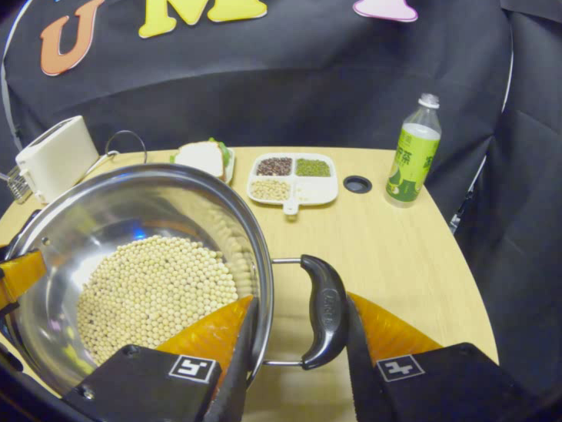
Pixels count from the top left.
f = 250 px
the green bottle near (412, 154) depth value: 32.2 cm
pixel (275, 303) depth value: 28.1 cm
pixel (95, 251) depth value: 22.2 cm
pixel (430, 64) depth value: 45.5 cm
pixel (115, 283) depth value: 20.1 cm
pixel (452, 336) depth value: 21.2 cm
